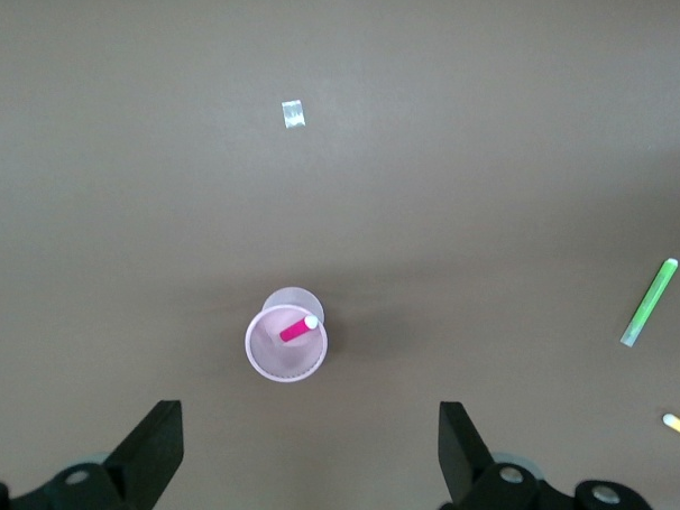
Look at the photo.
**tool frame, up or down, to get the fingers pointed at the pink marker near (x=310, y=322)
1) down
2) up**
1) down

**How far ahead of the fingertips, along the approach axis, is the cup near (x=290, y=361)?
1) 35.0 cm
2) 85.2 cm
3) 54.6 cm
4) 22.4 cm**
1) 35.0 cm

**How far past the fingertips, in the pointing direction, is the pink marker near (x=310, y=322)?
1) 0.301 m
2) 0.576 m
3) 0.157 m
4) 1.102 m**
1) 0.301 m

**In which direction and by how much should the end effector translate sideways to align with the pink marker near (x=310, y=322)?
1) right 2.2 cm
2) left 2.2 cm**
2) left 2.2 cm

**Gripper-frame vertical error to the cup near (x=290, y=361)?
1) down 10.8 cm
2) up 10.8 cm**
1) down 10.8 cm

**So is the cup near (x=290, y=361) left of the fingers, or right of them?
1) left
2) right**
1) left

